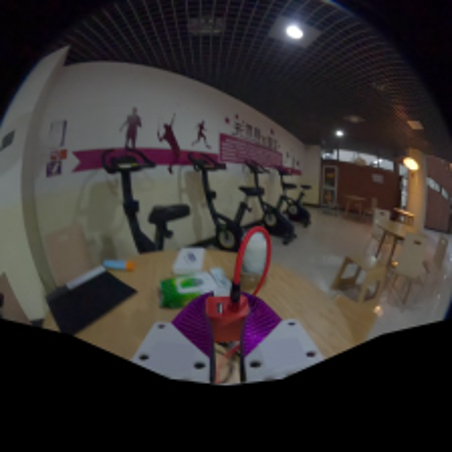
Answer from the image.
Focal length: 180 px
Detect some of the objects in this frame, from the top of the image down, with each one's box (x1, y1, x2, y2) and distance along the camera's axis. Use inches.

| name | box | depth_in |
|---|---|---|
| black exercise bike | [101, 149, 190, 254] | 53.6 |
| black exercise bike | [188, 153, 264, 252] | 83.5 |
| black exercise bike | [246, 159, 297, 244] | 130.6 |
| black exercise bike | [274, 167, 311, 228] | 168.3 |
| white cup | [242, 232, 266, 274] | 21.1 |
| wooden table | [42, 250, 373, 359] | 12.6 |
| green wet wipes pack | [159, 272, 216, 309] | 17.6 |

